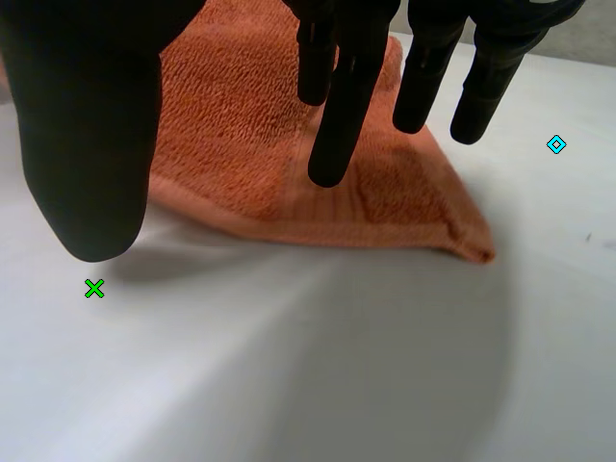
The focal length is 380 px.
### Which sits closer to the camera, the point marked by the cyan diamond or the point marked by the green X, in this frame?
the point marked by the green X

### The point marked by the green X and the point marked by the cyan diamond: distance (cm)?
23.9 cm

